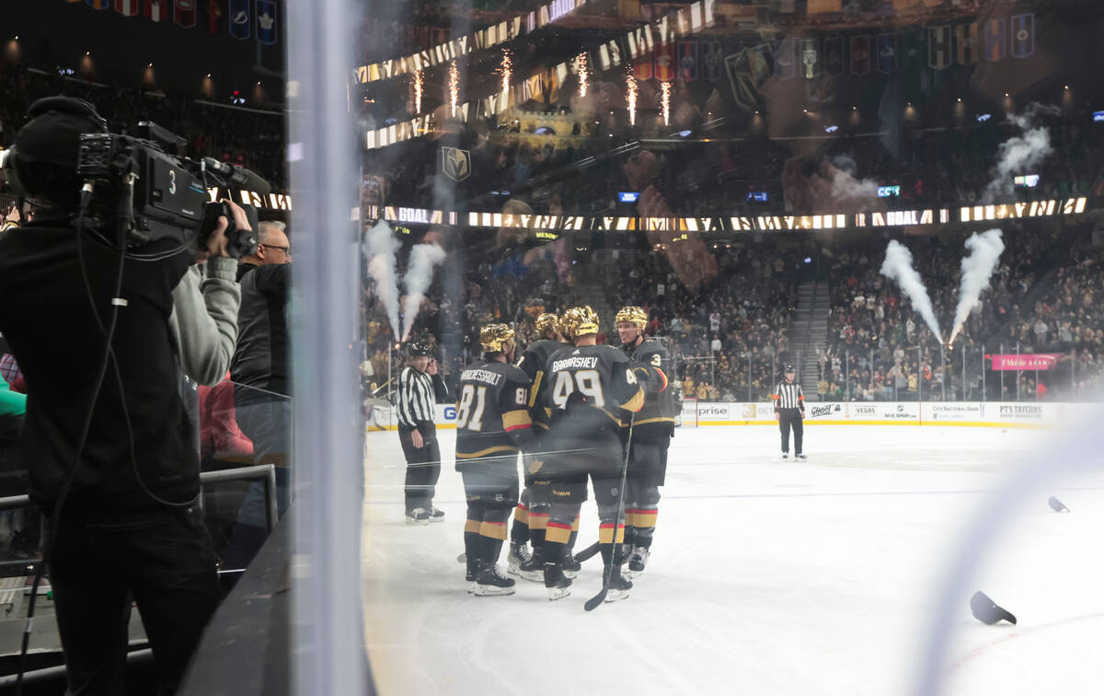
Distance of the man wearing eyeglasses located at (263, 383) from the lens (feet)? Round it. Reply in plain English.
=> I'd say 16 feet.
